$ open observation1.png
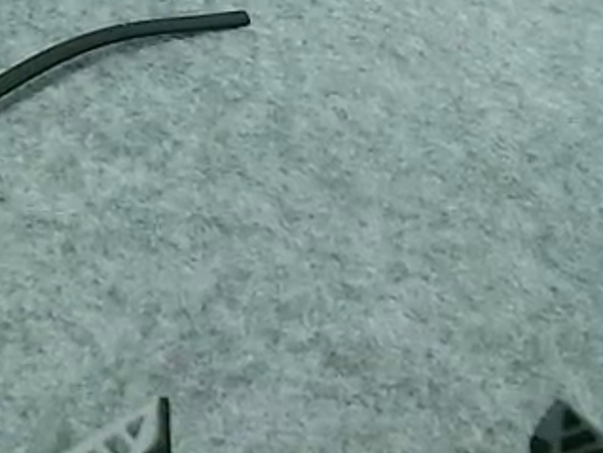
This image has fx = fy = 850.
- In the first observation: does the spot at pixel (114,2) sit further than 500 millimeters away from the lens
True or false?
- False.
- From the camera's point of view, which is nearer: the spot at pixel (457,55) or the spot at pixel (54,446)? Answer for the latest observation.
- The spot at pixel (54,446).
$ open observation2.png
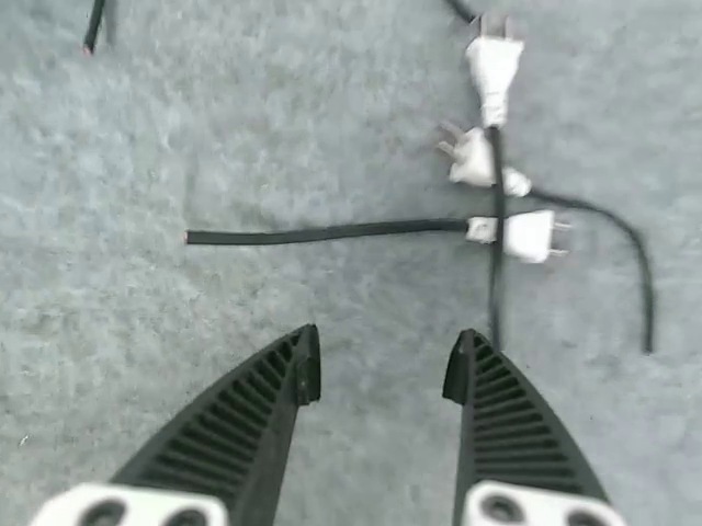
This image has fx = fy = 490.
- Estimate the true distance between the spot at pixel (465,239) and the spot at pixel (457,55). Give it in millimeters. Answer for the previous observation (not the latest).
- 87 millimeters.
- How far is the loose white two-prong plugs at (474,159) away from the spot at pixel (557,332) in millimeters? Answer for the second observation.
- 97 millimeters.
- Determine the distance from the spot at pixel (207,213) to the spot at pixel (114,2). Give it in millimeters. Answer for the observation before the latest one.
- 83 millimeters.
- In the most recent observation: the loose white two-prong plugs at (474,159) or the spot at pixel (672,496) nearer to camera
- The loose white two-prong plugs at (474,159).
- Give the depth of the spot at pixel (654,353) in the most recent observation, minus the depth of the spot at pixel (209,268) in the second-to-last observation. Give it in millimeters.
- 41 millimeters.
